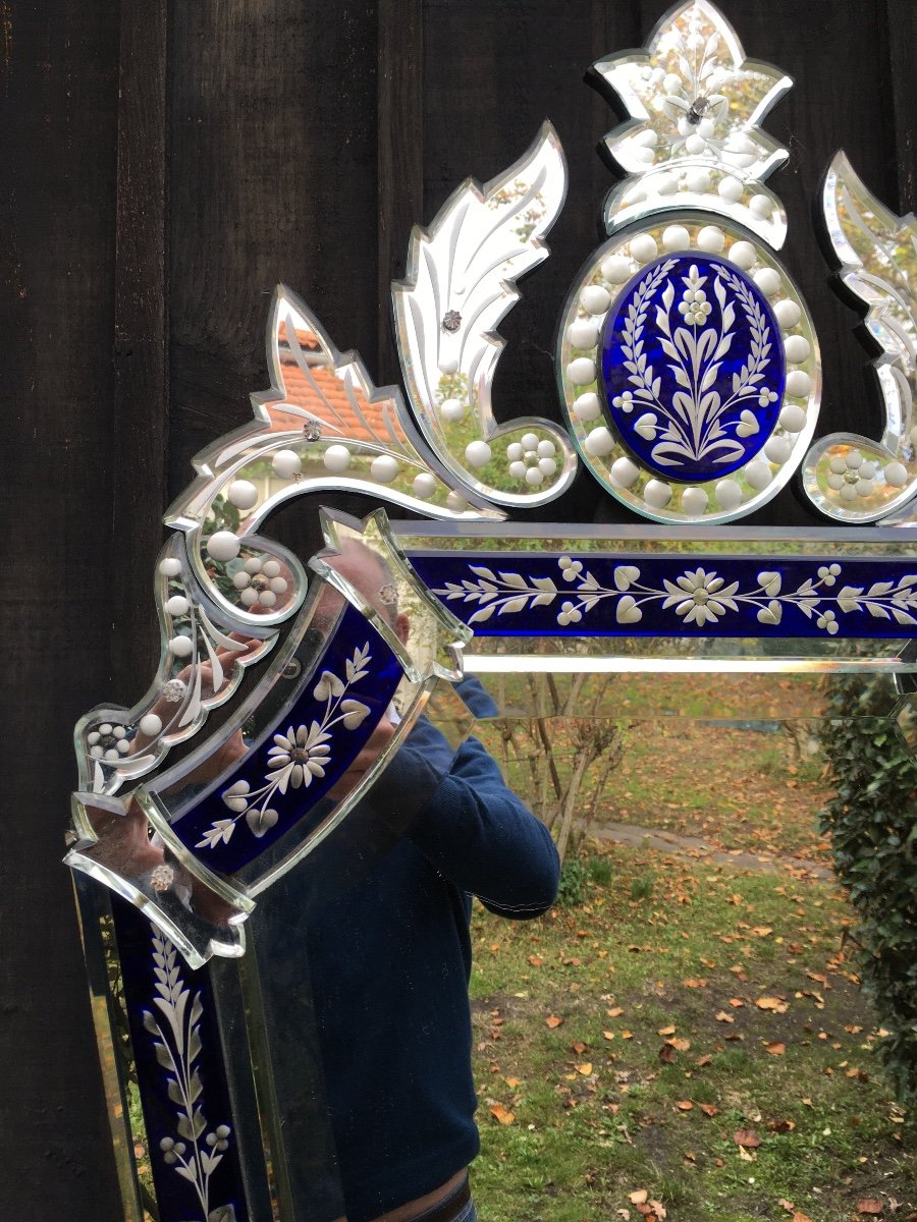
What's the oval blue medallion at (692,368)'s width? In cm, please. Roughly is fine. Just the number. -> 13
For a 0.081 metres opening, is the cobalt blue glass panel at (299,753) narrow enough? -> yes
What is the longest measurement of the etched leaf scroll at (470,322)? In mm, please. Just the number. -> 270
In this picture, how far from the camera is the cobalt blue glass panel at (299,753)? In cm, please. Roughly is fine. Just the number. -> 111
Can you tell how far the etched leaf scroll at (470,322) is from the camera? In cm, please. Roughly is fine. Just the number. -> 117
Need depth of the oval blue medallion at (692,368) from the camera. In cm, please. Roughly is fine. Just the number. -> 117
